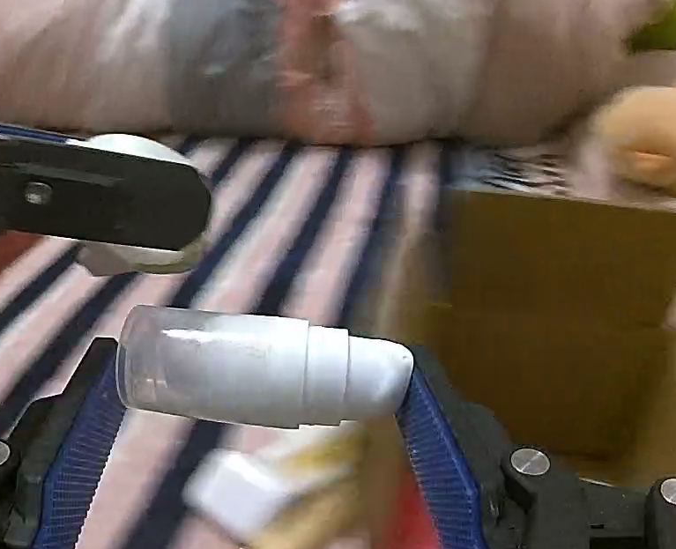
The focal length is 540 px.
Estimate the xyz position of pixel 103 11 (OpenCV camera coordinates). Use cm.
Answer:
(-30.6, -34.9, 61.2)

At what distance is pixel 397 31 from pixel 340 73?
0.327 feet

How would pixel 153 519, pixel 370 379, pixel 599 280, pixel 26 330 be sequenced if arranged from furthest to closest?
1. pixel 26 330
2. pixel 153 519
3. pixel 599 280
4. pixel 370 379

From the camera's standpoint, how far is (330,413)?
11.1 cm

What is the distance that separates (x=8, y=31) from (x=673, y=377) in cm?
82.4

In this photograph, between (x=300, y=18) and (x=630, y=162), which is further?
(x=300, y=18)

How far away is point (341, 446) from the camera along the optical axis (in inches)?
12.36

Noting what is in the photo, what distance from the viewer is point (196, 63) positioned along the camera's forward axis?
0.623 meters

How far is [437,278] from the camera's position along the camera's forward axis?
0.888 feet

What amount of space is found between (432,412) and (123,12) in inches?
27.48

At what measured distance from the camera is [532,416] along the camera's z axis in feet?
1.013

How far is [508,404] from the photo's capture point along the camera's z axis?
308 mm

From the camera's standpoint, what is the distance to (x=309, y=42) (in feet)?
2.030

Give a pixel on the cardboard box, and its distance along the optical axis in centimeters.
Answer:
(564, 317), 26.4 centimeters

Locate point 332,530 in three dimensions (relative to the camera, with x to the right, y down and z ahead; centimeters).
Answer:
(0.1, 14.3, 28.0)

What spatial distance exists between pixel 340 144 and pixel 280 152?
0.082 meters

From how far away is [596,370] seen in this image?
27.7 centimetres

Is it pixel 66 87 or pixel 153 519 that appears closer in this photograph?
pixel 153 519
